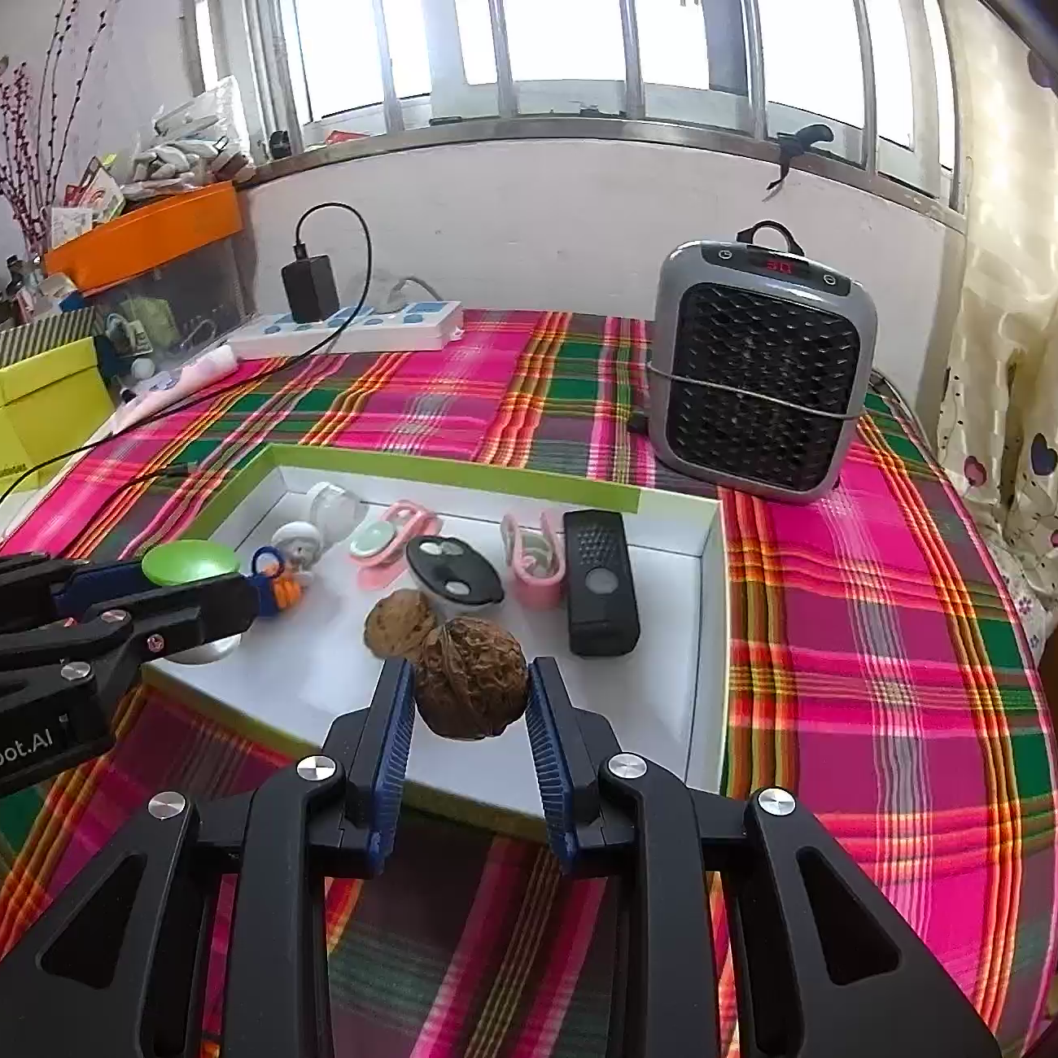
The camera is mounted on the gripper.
Q1. If a text caption were centered exactly between the grey heater at 761,366 and the dark oval fob at 456,570, on which side of the caption would the dark oval fob at 456,570 be: left or right?
A1. left

Q2. From the camera's view, the space between the brown walnut at 472,688 and the grey heater at 761,366 lies on which side of the grey heater at 761,366, left or right?
A2. left

Q3. Does the brown walnut at 472,688 fail to be farther from the lens than the dark oval fob at 456,570?
A3. yes

Q4. If a horizontal line sweeps up the photo from its bottom edge, which would it touch first, the black remote at 598,582 or the grey heater at 761,366?
A4. the black remote

Q5. Which would a lidar pulse from the camera bounce back from sooner: the brown walnut at 472,688 or the black remote at 598,582?
A5. the brown walnut

